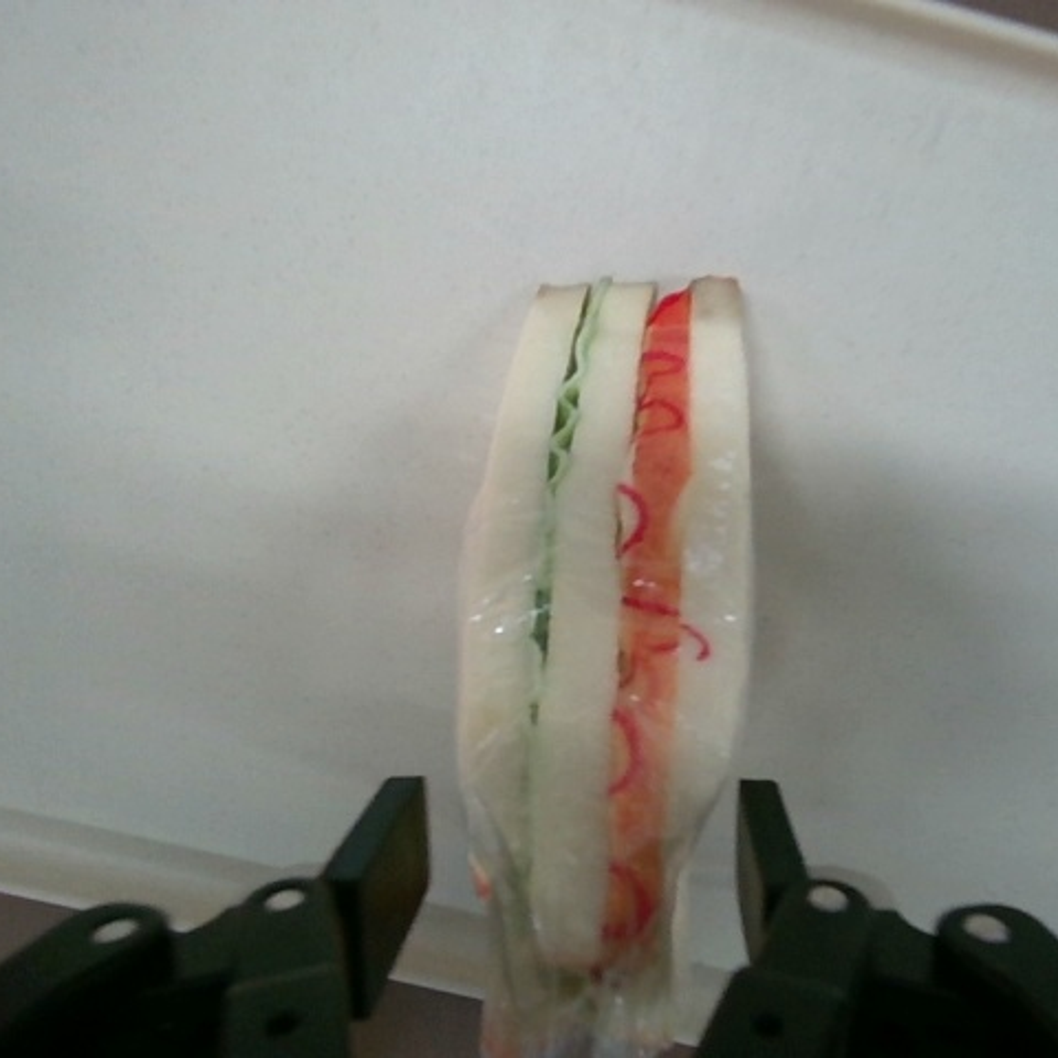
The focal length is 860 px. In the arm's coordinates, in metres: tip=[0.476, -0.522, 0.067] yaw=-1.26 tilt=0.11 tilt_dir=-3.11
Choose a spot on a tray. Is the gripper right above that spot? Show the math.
Tray: at (250, 236)
Going straight down, the gripper lands at: (586, 814)
Error right in the image ≈ -0.079 m
Error up in the image ≈ 0.110 m
Image right, in the arm's axes = (cos(yaw), sin(yaw)) = (cos(-1.26), sin(-1.26)) = (0.306, -0.952)
Image up, in the arm's axes = (-sin(yaw), cos(yaw)) = (0.952, 0.306)
Move = error right × image right + error up × image up = -0.079 × (0.306, -0.952) + 0.110 × (0.952, 0.306) = (0.081, 0.109) m
Target = tip + move = (0.476, -0.522) + (0.081, 0.109) = (0.557, -0.413) m
Length of the move = √(0.081² + 0.109²) = 0.136 m
Lined up (within 0.02 m)? 0.136 ≥ 0.02, so no
